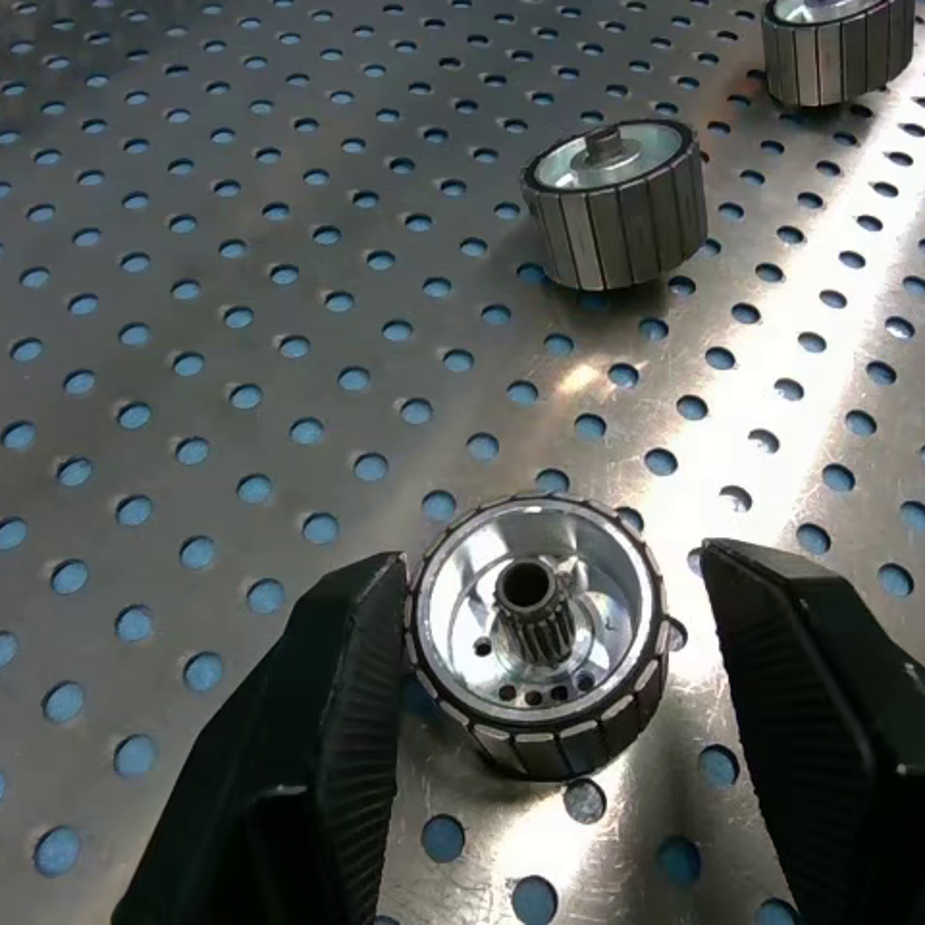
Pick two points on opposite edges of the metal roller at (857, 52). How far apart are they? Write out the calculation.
Actual span ≈ 3.8 cm
Opposite edges: (766, 52), (910, 52)
Span in the image = 910 − 766 = 144 px
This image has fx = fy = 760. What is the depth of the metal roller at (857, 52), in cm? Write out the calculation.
Depth = focal length × actual span / span in the image = 760 × 3.8 / 144 = 20.1 cm
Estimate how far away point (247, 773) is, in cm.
6.4
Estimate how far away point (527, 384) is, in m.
0.164
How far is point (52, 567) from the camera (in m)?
0.142
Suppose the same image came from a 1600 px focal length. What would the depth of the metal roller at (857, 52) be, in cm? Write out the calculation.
Depth = focal length × actual span / span in the image = 1600 × 3.8 / 144 = 42.2 cm
